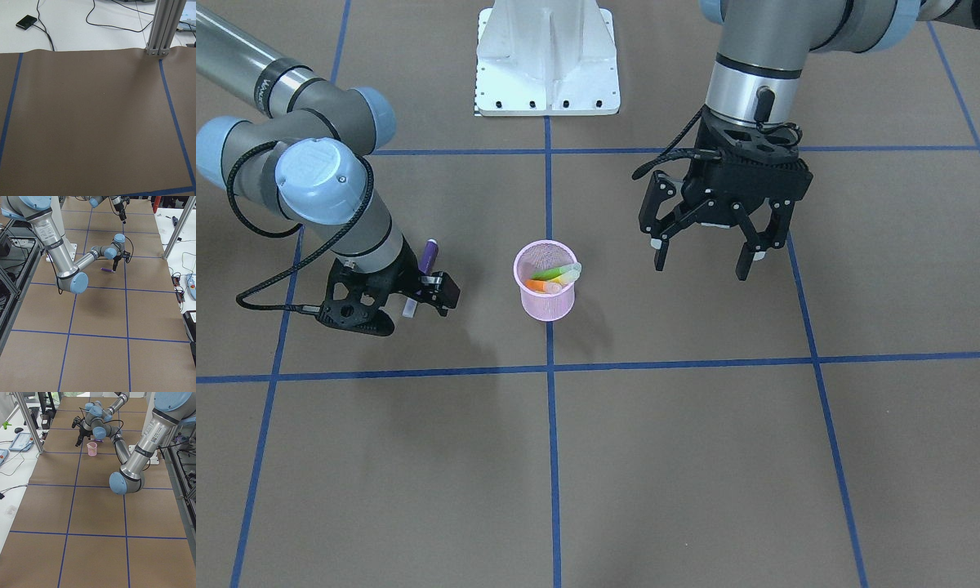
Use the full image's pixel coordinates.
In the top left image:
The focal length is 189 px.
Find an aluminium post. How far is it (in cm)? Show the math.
Pixel: (161, 28)
Endpoints: (152, 23), (175, 29)
Span in the image = √((175 - 152)² + (29 - 23)²) = 24 px
Actual span ≈ 6.6 cm
Distance = focal length × actual span / span in the image = 189 × 6.6 / 24 = 52.0 cm
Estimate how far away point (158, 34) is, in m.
0.509
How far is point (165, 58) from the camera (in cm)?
57.2
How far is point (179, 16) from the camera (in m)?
0.472
